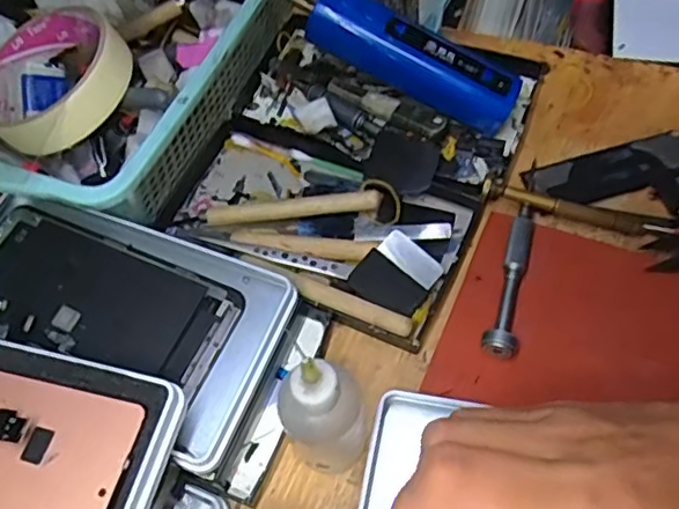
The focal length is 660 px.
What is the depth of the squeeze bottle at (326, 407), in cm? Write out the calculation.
Opposite edges: (321, 358), (321, 470)
True size ~ 4.9 cm
Size in the image = 470 - 358 = 112 px
Depth = focal length * true size / size in the image = 660 * 4.9 / 112 = 28.9 cm
